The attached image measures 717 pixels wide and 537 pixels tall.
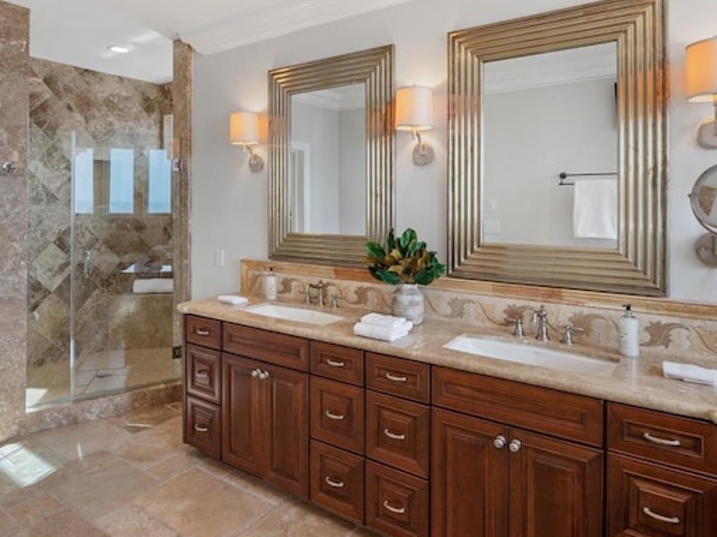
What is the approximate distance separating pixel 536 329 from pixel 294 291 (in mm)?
1458

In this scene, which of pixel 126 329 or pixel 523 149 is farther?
pixel 126 329

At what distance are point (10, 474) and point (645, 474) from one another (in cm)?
306

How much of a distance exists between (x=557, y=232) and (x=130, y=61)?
391cm

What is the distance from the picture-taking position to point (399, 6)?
2.64 metres

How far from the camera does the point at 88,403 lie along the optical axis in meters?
3.44

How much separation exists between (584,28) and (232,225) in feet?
7.68

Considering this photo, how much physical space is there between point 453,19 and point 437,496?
2196 millimetres

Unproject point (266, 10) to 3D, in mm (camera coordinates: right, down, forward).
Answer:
(-565, -1581, 3006)

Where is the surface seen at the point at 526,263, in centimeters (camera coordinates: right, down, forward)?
(77, -2, 234)

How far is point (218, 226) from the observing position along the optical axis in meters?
3.51

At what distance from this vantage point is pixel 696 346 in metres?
2.01

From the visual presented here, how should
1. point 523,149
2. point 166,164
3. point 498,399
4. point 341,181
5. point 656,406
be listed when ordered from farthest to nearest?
point 166,164 → point 341,181 → point 523,149 → point 498,399 → point 656,406

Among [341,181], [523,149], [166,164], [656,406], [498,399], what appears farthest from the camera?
[166,164]

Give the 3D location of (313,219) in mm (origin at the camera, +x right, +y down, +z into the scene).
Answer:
(-280, -299, 3032)

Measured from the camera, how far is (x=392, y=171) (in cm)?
270

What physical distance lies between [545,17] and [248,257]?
2.19 m

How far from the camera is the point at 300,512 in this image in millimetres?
2444

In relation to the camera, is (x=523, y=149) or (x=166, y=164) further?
(x=166, y=164)

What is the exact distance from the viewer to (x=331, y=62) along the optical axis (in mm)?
2867

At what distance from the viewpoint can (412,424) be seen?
2059 millimetres

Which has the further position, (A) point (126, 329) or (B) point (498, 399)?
(A) point (126, 329)

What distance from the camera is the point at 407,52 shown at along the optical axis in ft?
8.62
